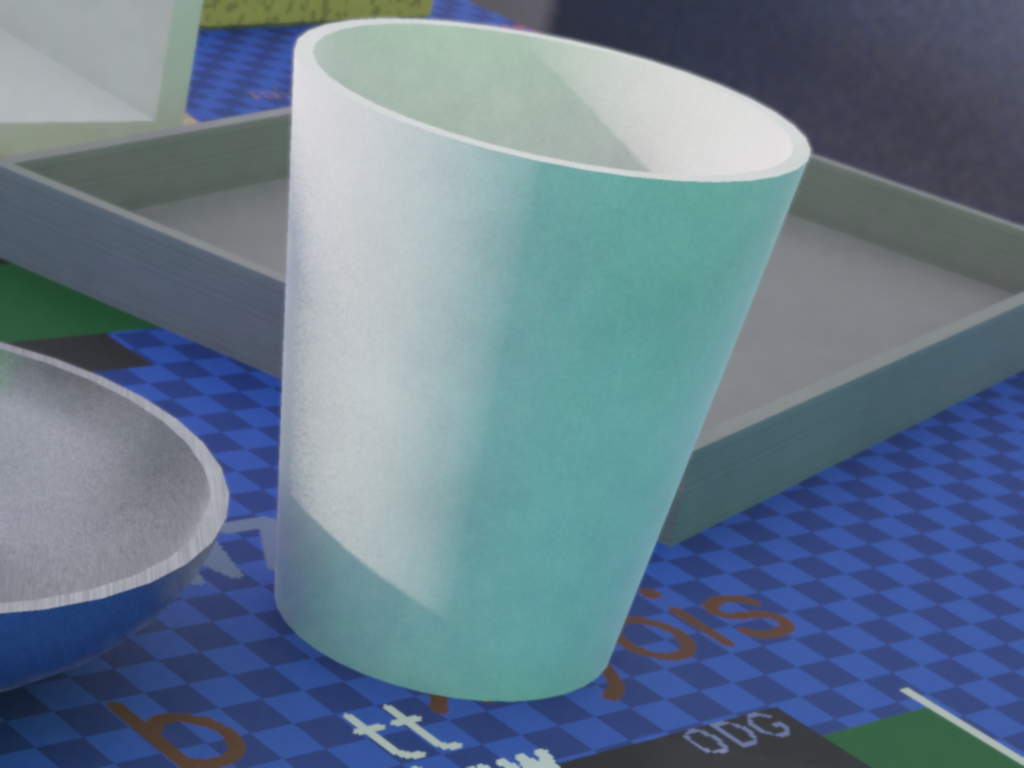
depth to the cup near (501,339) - 43 centimeters
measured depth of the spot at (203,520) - 43 centimeters
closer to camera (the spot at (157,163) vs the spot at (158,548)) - The spot at (158,548)
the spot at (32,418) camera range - 48 centimeters
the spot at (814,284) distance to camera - 72 centimeters
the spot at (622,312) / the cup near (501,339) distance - 2 centimeters
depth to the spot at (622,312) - 43 centimeters
